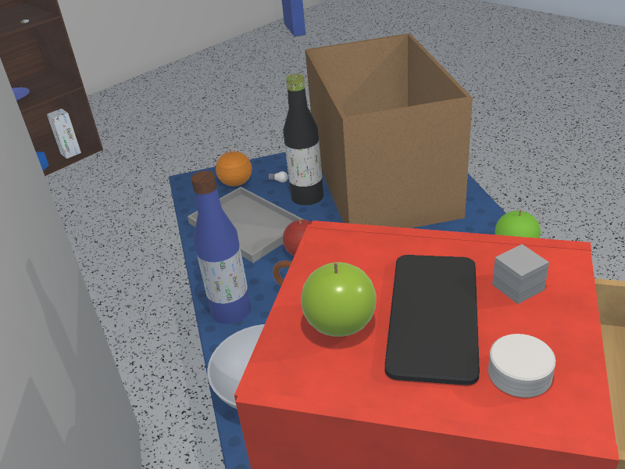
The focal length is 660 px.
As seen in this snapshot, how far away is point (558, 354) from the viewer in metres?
0.524

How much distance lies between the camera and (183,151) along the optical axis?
2.879 metres

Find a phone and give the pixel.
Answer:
(433, 321)

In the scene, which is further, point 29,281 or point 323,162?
point 323,162

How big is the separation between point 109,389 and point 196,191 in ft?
2.451

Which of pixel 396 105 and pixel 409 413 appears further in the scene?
pixel 396 105

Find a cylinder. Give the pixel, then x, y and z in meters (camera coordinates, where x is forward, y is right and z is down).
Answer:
(521, 365), at (0.491, 0.156, 0.098)

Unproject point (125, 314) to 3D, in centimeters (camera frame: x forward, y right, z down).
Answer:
(204.6, -58.2, 24.9)

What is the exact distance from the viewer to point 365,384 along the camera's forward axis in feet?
1.694

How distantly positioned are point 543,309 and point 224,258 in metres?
0.452

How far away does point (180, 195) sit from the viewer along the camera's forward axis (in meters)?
1.249

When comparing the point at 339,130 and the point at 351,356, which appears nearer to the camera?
the point at 351,356

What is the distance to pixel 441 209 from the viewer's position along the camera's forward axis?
3.594 ft

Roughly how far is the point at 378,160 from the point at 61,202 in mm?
1941

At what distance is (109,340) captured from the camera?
6.427 ft

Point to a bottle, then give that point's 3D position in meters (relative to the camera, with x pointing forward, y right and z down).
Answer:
(301, 146), at (1.116, -0.018, -0.149)

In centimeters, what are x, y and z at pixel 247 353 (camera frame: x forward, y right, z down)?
(88.1, -8.7, 15.9)

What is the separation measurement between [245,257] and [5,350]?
1.301 ft

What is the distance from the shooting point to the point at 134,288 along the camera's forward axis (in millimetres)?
2144

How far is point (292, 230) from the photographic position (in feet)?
3.397

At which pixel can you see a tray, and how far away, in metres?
[254, 222], 1.152 metres
